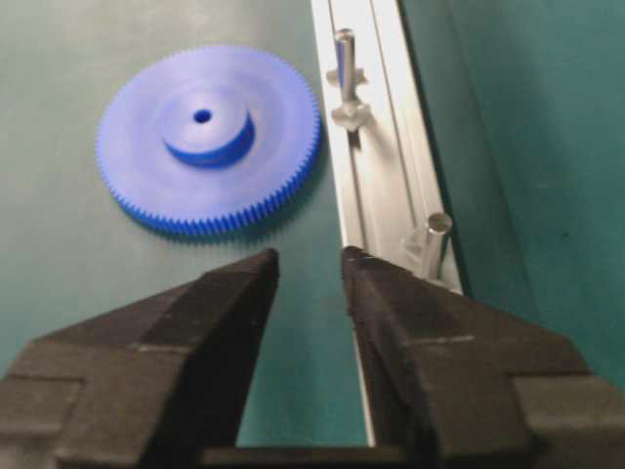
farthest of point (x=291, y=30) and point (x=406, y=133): Point (x=291, y=30)
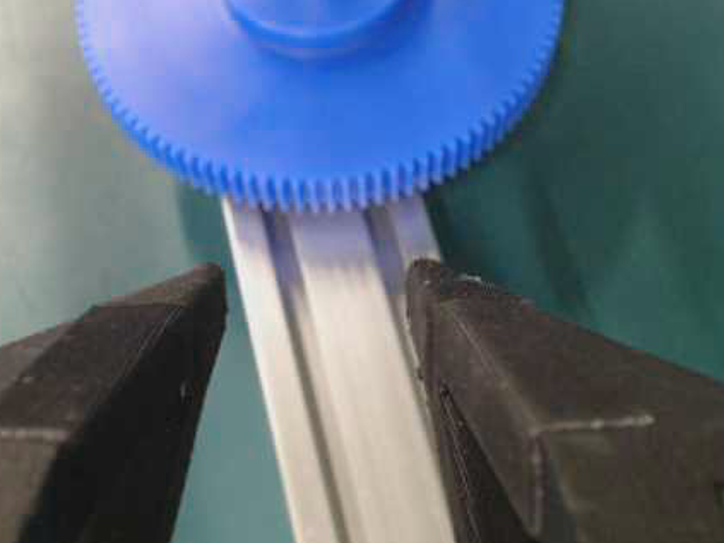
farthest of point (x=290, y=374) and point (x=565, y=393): Point (x=290, y=374)
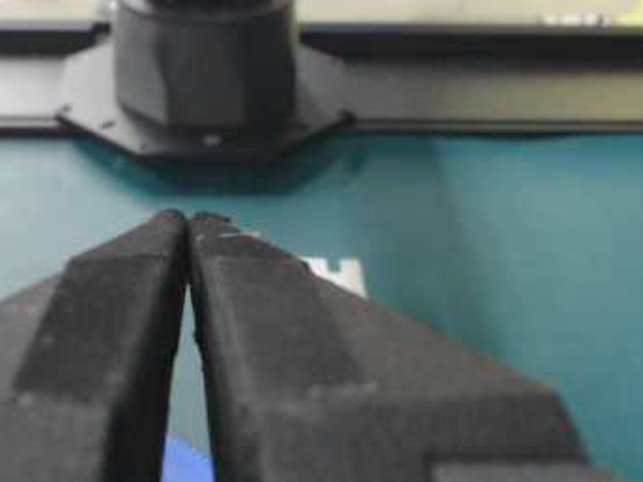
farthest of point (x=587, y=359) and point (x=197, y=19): Point (x=197, y=19)
